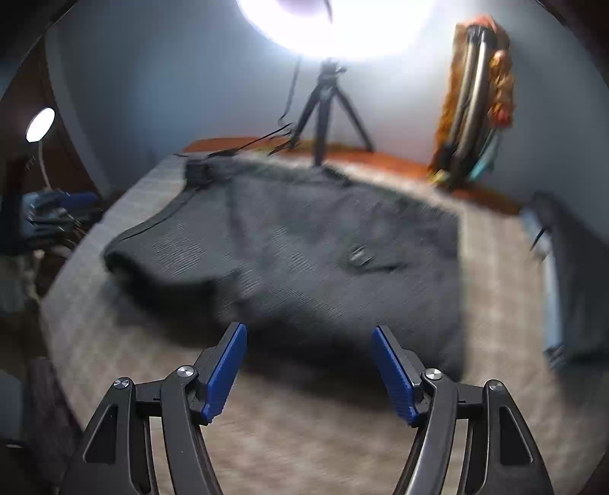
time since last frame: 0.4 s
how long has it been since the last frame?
it's been 0.4 s since the last frame.
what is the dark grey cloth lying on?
it's lying on a checked beige fabric.
I want to know how far the spot at 360,254 is from the camera.
Roughly 227 mm
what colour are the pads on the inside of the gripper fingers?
the pads are blue.
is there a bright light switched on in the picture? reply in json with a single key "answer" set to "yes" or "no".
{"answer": "yes"}
